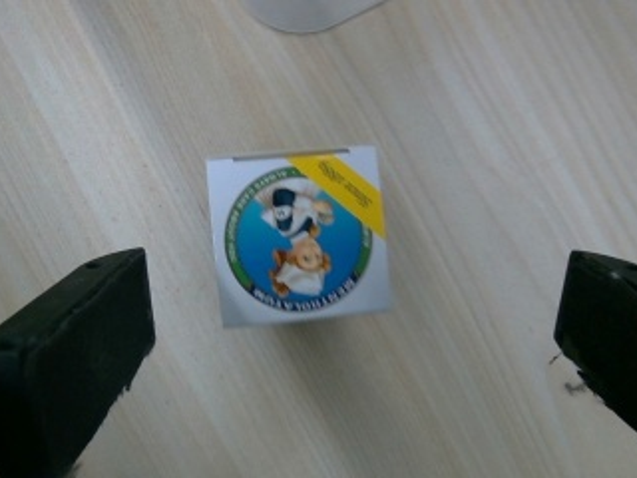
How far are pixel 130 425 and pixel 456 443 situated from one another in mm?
132

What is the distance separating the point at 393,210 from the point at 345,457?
0.102 meters

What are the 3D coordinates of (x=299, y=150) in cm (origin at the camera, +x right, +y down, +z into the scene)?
(-0.8, -3.6, 17.6)

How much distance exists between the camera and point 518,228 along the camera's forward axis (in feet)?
0.587

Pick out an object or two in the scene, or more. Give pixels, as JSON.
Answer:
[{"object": "yellow corner band", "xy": [347, 192]}]

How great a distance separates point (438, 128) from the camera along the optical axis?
17.9 cm

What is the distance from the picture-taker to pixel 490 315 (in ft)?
0.582

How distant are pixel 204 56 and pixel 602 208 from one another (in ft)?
0.580

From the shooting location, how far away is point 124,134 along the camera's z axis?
175mm

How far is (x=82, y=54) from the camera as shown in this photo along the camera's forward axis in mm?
175

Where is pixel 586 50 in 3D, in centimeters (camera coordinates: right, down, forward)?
(11.3, -8.0, 18.2)

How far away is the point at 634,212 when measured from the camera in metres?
0.181

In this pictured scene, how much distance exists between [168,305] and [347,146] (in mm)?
96

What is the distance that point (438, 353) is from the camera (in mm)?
176

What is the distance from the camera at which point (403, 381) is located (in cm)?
17.6
